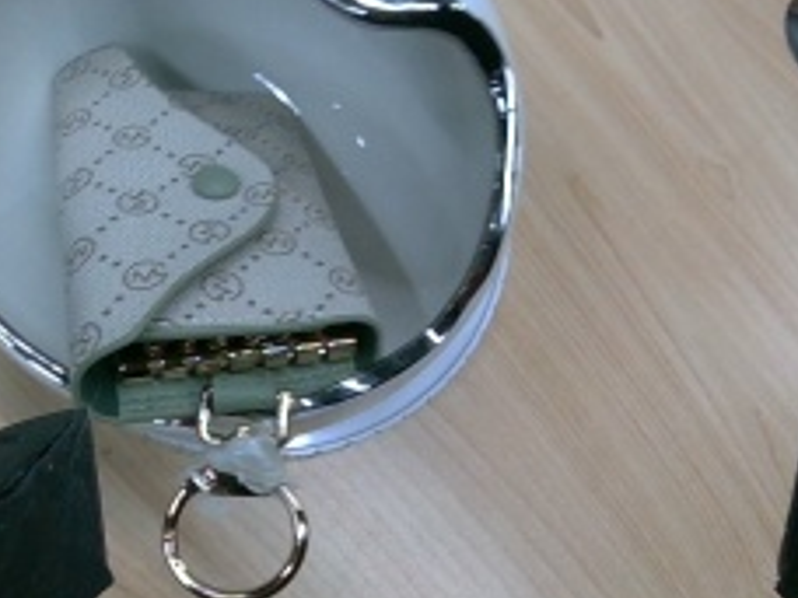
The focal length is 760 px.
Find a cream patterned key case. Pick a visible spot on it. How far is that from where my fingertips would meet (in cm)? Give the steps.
Where the fingertips would meet: pixel (436, 435), depth ≈ 11.2 cm
Cream patterned key case: pixel (215, 285), depth ≈ 15.6 cm
Forward = object depth − fingertip depth = 15.6 − 11.2 = 4.4 cm
Right of the fingertips ≈ -4.2 cm
Down from the fingertips ≈ -2.8 cm
Total distance = √(forward² + right² + down²) = √(4.4² + (-4.2)² + (-2.8)²) = 6.7 cm
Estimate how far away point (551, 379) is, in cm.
27.1
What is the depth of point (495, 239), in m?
0.156
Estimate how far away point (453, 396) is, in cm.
25.9
